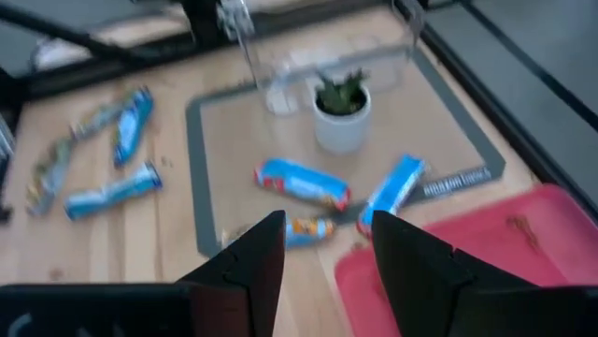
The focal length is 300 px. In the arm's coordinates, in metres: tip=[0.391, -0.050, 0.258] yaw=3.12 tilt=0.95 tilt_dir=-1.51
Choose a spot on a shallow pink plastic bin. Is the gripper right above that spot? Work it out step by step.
Shallow pink plastic bin: at (553, 260)
Spot straight below the gripper: (337, 321)
Error right in the image ≈ 0.243 m
Error up in the image ≈ 0.059 m
Image right, in the arm's axes = (cos(yaw), sin(yaw)) = (cos(3.12), sin(3.12)) = (-1.000, 0.022)
Image up, in the arm's axes = (-sin(yaw), cos(yaw)) = (-0.022, -1.000)
Move = error right · image right + error up · image up = 0.243 · (-1.000, 0.022) + 0.059 · (-0.022, -1.000) = (-0.244, -0.054) m
Goal = tip + move = (0.391, -0.050) + (-0.244, -0.054) = (0.147, -0.104) m
Distance to move = √((-0.244)² + (-0.054)²) = 0.250 m
Lined up (within 0.02 m)? 0.250 ≥ 0.02, so no
